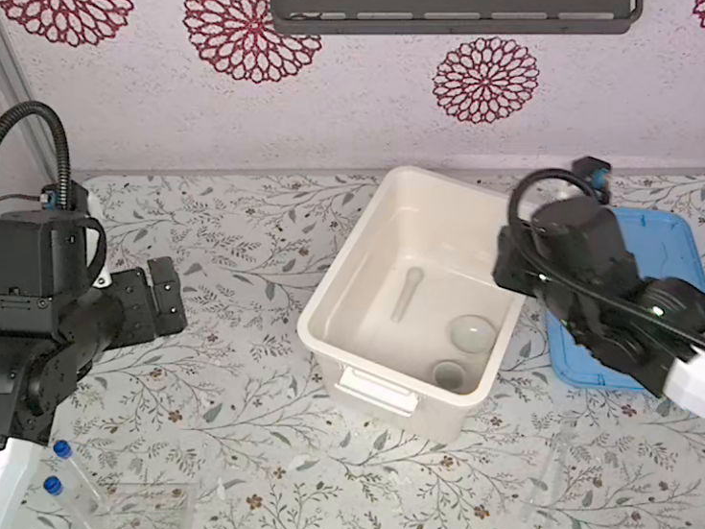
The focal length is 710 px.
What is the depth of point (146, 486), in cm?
89.5
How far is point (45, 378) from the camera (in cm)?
45.0
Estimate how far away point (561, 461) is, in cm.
91.9
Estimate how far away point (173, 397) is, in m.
0.973
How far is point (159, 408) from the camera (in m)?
0.962
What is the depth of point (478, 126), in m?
1.223
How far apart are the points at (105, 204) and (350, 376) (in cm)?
60.4
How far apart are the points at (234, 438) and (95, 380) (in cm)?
21.9
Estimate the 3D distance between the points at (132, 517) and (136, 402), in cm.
15.6
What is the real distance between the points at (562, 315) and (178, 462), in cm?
54.8
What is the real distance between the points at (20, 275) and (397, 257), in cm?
69.2
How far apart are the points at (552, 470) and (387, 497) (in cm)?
21.2
